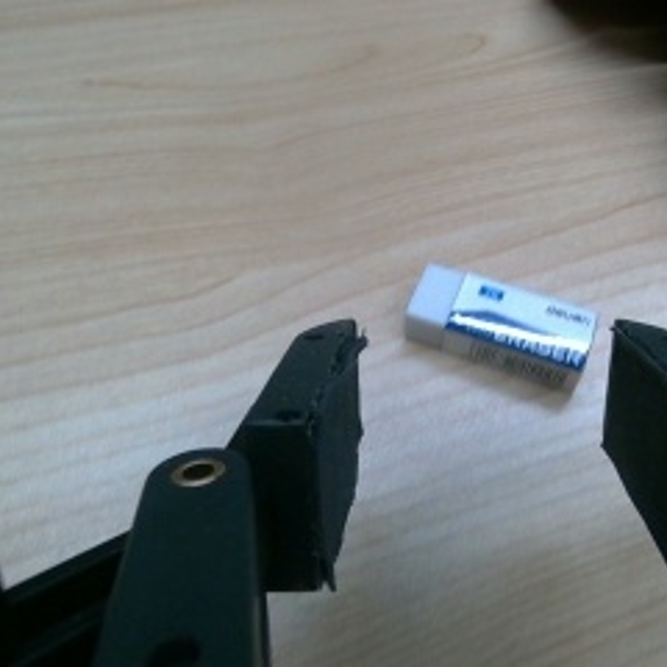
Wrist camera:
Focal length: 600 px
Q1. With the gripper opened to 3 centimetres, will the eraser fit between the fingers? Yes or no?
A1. Yes

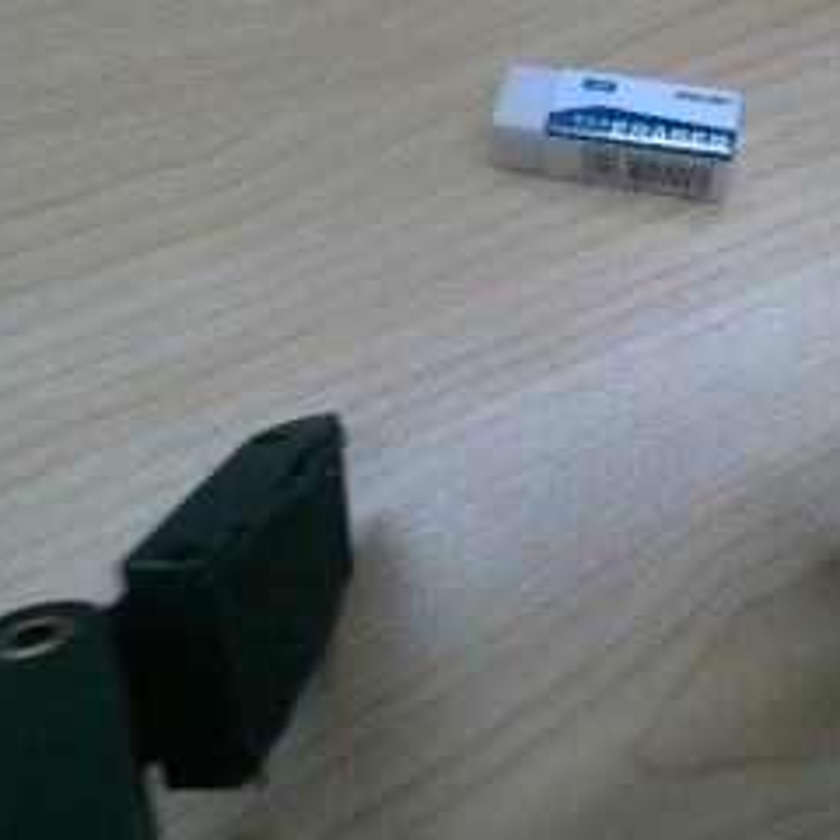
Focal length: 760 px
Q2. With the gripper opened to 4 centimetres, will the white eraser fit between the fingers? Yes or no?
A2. Yes

